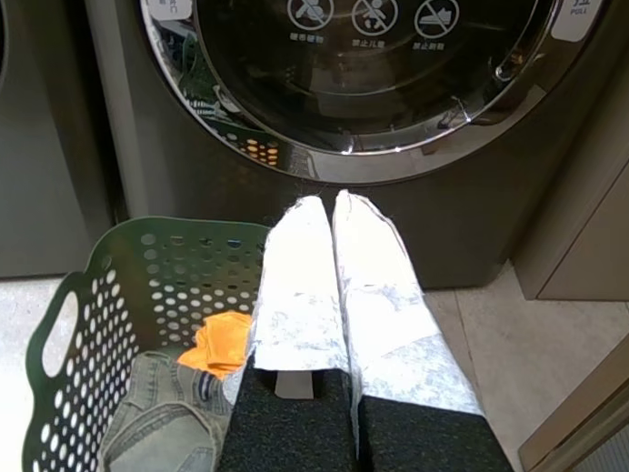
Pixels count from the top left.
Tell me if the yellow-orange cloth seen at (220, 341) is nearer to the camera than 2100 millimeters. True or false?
True.
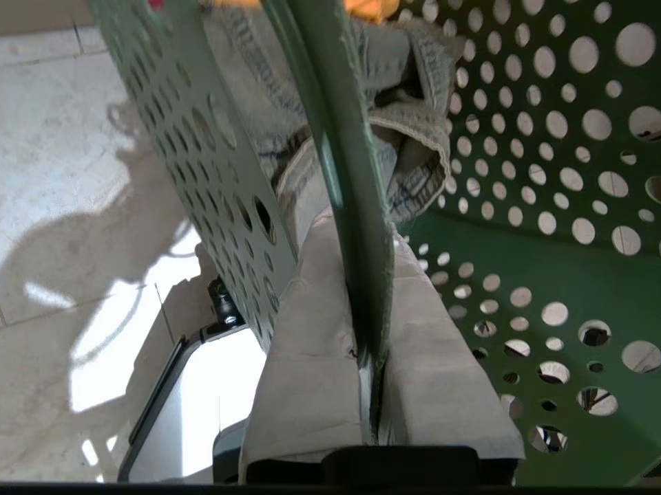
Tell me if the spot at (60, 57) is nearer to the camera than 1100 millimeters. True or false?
True.
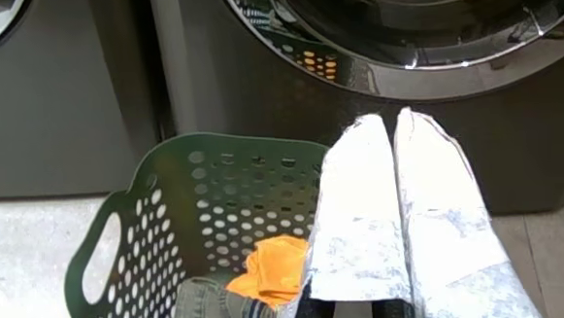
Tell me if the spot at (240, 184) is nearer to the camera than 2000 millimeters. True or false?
True.
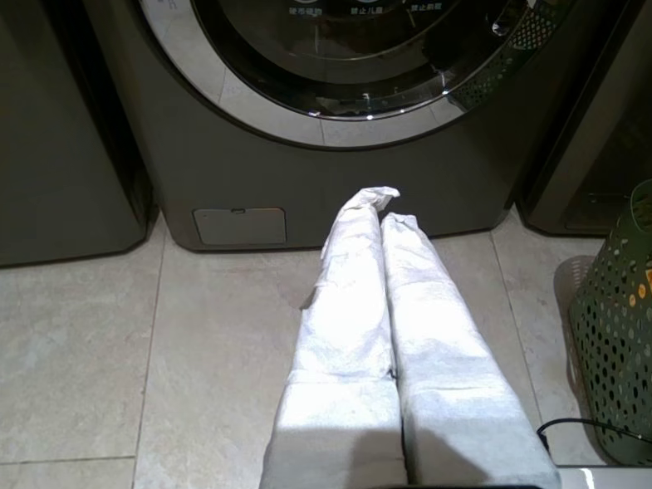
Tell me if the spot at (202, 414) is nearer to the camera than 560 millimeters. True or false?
False.
